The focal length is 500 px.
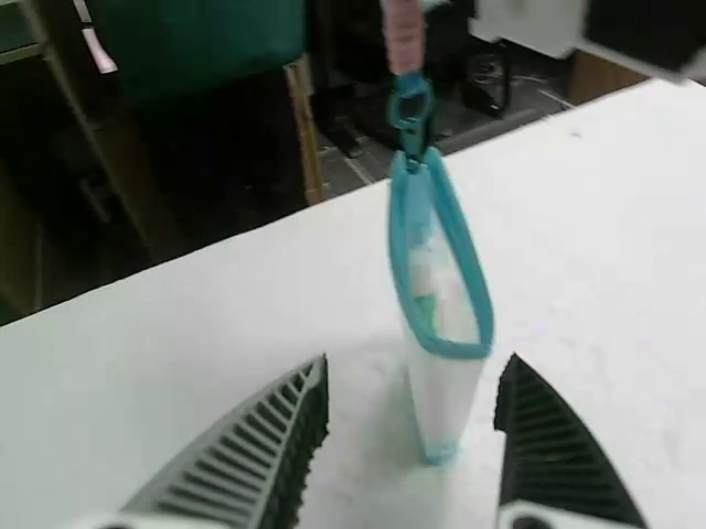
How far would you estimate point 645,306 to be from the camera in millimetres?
447

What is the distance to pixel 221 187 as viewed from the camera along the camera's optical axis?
1323mm

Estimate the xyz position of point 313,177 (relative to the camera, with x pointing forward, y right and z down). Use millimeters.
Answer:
(1589, -125, -279)

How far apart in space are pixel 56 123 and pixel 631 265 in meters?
1.865

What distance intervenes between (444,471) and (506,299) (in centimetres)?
18.1

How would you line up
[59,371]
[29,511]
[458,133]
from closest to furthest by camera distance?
[29,511] → [59,371] → [458,133]

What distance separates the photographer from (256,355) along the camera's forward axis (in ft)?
1.502

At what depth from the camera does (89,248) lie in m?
1.856

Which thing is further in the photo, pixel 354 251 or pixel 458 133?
pixel 458 133

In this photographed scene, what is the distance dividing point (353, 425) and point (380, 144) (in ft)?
6.686

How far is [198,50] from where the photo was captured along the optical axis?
102.0 centimetres

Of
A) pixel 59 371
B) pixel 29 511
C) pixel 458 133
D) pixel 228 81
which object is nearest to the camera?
pixel 29 511

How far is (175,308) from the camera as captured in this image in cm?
52.0

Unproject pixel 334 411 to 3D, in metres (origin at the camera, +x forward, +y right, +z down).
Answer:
(0.403, -0.015, 0.118)

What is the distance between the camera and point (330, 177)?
215.2 centimetres

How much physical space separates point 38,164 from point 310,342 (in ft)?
5.138

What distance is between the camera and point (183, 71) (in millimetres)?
1040

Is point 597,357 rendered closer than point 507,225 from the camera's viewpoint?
Yes

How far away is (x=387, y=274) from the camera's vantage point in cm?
51.5

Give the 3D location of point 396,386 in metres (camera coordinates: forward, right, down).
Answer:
(0.413, 0.036, 0.100)

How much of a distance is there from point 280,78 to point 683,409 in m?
1.067

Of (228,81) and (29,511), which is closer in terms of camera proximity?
(29,511)

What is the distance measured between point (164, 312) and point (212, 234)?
37.15 inches
